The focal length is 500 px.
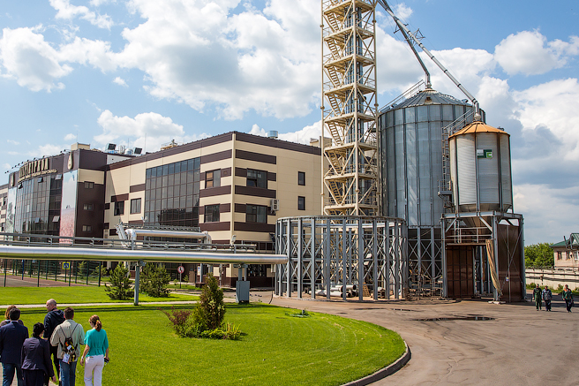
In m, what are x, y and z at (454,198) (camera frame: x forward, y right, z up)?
(45.26, 14.49, -0.43)

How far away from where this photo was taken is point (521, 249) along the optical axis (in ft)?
142

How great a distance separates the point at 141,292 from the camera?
41.8m

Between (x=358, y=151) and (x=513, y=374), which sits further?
(x=358, y=151)

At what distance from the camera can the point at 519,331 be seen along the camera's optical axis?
24444 millimetres

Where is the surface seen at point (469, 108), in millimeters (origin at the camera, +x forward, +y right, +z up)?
(50648, 17675, 8417)

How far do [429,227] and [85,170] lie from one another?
51426mm

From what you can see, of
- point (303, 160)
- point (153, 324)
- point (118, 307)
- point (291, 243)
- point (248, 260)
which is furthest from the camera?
point (303, 160)

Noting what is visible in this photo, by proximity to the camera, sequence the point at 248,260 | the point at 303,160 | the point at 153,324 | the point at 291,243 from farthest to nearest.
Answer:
the point at 303,160
the point at 291,243
the point at 248,260
the point at 153,324

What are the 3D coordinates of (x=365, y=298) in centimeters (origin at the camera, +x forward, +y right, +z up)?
(4140, 613, -858)

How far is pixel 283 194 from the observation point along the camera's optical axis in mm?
58951

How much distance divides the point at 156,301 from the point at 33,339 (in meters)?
25.8

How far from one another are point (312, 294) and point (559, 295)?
2848 cm

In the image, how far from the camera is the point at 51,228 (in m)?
77.3

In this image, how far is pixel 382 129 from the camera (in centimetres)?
5336

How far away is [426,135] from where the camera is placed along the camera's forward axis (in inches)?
1972

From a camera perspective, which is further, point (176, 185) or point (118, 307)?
point (176, 185)

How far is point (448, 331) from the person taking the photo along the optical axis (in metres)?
24.3

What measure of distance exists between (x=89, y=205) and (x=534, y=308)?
6056 centimetres

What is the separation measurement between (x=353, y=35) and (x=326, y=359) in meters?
40.7

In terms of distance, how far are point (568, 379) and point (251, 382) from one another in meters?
8.68

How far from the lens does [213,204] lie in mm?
56490

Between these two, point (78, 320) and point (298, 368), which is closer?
point (298, 368)
